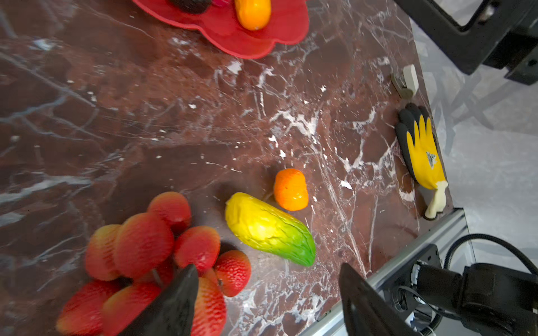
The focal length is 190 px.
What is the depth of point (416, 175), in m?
0.41
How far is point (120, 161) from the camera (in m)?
0.18
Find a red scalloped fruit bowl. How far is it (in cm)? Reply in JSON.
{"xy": [243, 43], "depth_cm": 23.3}
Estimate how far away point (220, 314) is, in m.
0.13
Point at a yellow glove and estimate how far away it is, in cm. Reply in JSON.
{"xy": [417, 141], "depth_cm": 40.8}
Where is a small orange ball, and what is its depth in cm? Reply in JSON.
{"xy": [290, 181], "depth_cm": 22.2}
